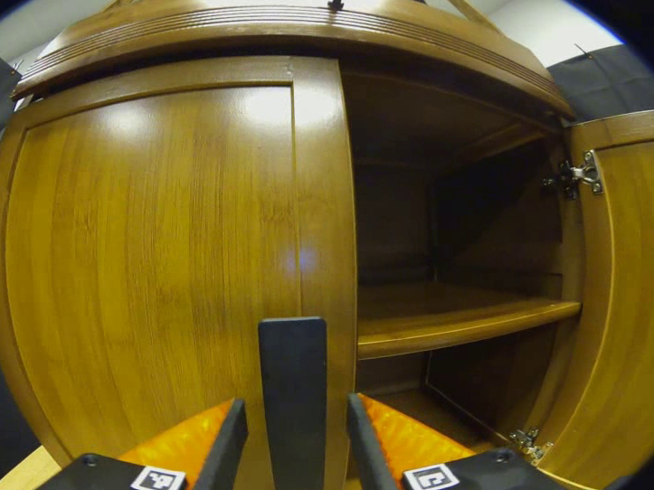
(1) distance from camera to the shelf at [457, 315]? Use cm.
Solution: Roughly 22.3 centimetres
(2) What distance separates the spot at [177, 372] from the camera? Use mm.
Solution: Roughly 135 millimetres
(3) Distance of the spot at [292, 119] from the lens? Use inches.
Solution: Roughly 6.2 inches
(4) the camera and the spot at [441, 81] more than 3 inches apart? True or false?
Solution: True
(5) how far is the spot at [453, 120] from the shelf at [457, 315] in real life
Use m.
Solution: Roughly 0.229 metres
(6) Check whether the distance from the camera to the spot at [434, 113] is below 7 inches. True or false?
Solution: False
